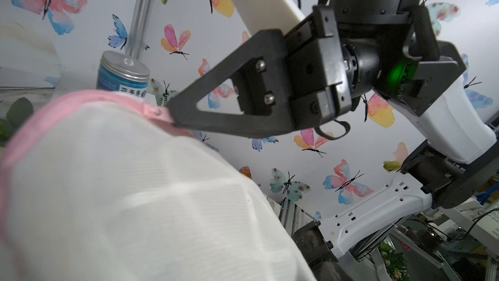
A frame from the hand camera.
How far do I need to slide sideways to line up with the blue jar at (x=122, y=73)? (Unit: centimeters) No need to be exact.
18 centimeters left
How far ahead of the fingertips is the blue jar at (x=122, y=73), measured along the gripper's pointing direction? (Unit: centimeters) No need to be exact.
around 24 centimeters
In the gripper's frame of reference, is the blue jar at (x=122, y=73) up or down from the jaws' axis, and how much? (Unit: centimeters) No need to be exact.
6 centimeters up
